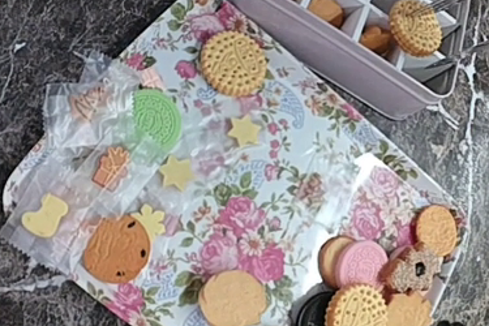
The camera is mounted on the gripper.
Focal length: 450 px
Is the round tan cookie at [234, 64] to the right of the floral tray at [324, 175] or to the left of it, in the image?
left
Would you say the round tan cookie at [234, 64] is narrower than 2 cm? (Y/N)
N
Tell me whether the floral tray at [324, 175] needs to go down or up in the image to reach the round tan cookie at [234, 64].
up
